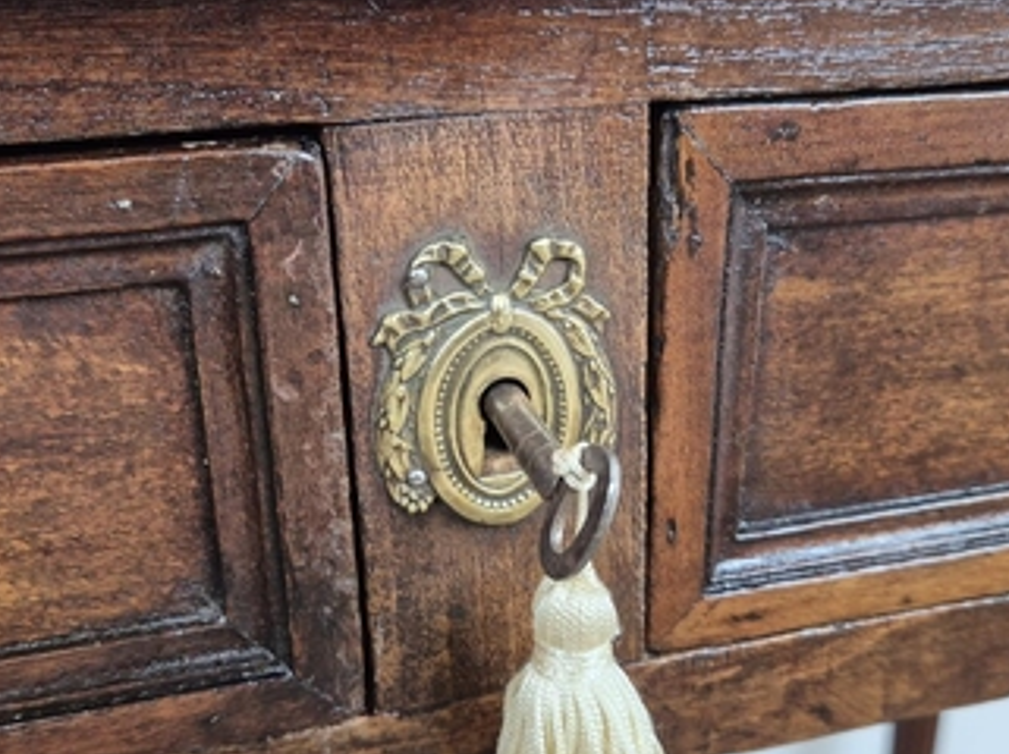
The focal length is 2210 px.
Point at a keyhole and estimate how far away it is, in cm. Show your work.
Pixel: (498, 444)
Opposite edges: (495, 475), (498, 381)
Size in pixels = sqrt((498 - 495)^2 + (475 - 381)^2) = 94 px
Real size: about 1.7 cm
Distance = focal length * real size / size in pixels = 2210 * 1.7 / 94 = 40.0 cm
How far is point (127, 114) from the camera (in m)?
0.368
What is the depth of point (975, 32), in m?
0.405
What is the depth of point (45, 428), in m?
0.382
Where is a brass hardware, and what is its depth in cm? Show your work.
Pixel: (476, 366)
Opposite edges: (419, 510), (557, 240)
Size in pixels = sqrt((557 - 419)^2 + (510 - 240)^2) = 303 px
Real size: about 5.5 cm
Distance = focal length * real size / size in pixels = 2210 * 5.5 / 303 = 40.1 cm
